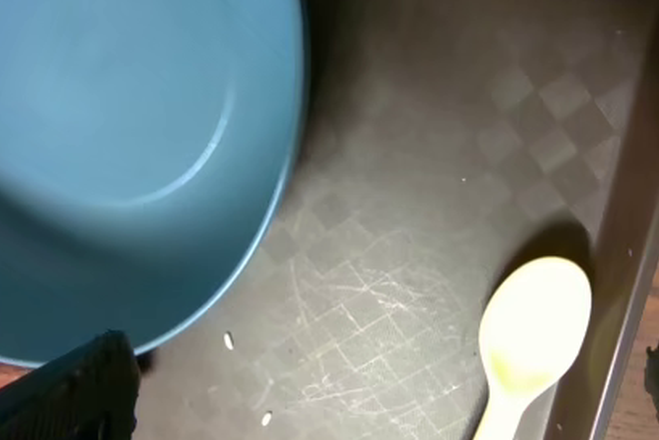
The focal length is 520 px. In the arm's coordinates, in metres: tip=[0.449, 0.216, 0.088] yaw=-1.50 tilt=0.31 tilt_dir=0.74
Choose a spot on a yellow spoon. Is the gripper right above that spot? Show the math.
Yellow spoon: pixel (540, 305)
Going straight down, the gripper lands at: (436, 235)
Offset right in the picture ≈ 0.036 m
Offset up in the picture ≈ -0.018 m
Picture right, in the arm's axes = (cos(yaw), sin(yaw)) = (cos(-1.50), sin(-1.50)) = (0.071, -0.997)
Picture up, in the arm's axes = (-sin(yaw), cos(yaw)) = (0.997, 0.071)
Move = offset right · picture right + offset up · picture up = 0.036 · (0.071, -0.997) + (-0.018) · (0.997, 0.071) = (-0.015, -0.037) m
New position = tip + move = (0.449, 0.216) + (-0.015, -0.037) = (0.434, 0.179) m
Length of the move = √((-0.015)² + (-0.037)²) = 0.040 m
Lined up (within 0.02 m)? 0.040 ≥ 0.02, so no
